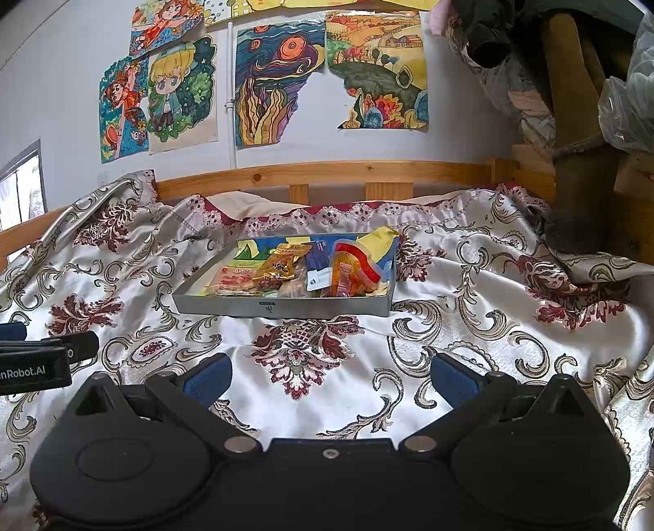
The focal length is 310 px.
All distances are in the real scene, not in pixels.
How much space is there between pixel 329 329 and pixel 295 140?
0.618m

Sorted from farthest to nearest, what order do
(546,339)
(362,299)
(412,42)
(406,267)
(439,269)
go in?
(412,42), (406,267), (439,269), (362,299), (546,339)

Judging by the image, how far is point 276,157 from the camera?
0.804 metres

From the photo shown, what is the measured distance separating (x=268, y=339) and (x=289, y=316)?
2.34 inches

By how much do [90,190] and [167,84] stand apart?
0.512m

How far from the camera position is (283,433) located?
0.775ft

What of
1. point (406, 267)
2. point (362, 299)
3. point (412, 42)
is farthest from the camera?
point (412, 42)

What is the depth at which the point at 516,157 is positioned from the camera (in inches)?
25.39

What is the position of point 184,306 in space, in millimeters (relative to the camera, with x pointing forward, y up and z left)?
(469, -66, 236)

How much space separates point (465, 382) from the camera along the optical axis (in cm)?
9.3

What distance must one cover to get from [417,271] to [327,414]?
277 mm

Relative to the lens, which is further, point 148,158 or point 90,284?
point 148,158

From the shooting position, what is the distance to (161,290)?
51.2cm

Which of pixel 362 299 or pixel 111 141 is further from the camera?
pixel 111 141

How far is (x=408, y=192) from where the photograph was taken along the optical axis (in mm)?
728

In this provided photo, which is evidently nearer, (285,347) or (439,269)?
(285,347)

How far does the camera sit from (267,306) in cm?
42.5

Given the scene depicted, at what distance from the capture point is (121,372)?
285 millimetres

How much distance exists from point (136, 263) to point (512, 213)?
756 mm

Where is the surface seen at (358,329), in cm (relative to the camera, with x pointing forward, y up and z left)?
(31.8, -6.8, -3.3)

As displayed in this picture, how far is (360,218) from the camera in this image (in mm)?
656

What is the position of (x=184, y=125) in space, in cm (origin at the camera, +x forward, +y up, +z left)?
(79.0, 42.8, 43.0)

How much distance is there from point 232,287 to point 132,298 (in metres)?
0.185
